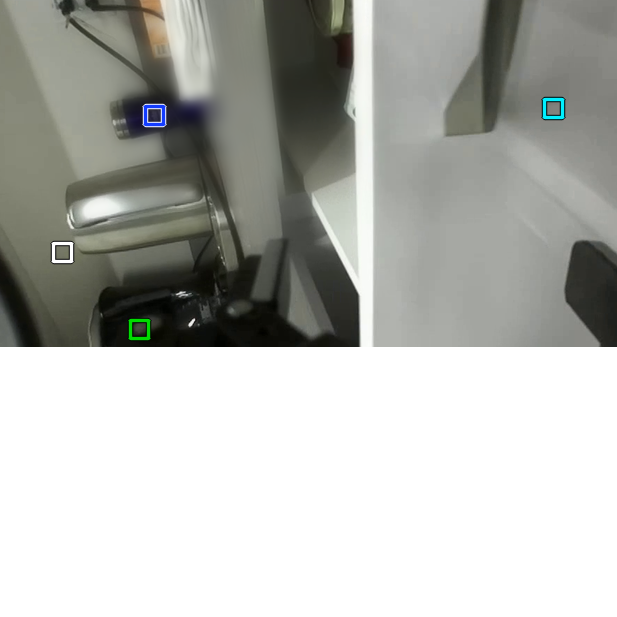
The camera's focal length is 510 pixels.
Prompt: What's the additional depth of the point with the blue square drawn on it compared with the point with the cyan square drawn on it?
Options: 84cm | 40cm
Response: 84cm

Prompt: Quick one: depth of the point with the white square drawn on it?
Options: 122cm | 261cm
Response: 122cm

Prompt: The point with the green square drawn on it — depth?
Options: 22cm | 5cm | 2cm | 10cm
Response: 10cm

